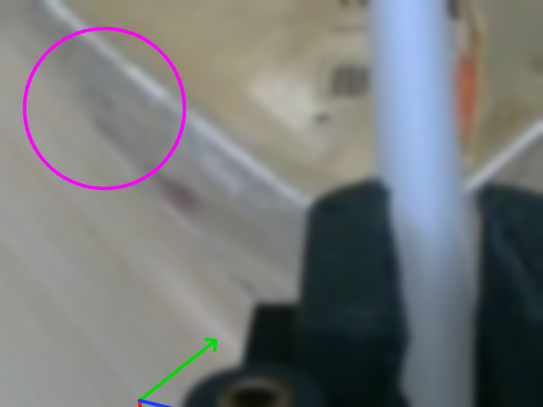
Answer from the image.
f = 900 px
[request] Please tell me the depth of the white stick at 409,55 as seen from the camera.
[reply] 136 millimetres
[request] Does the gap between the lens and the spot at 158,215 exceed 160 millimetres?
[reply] Yes
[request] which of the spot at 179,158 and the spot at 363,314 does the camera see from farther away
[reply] The spot at 179,158
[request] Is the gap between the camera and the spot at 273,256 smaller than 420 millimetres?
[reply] Yes
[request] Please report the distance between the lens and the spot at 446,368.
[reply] 99 millimetres
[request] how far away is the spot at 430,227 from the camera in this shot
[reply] 113 millimetres
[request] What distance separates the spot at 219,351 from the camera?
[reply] 300 millimetres
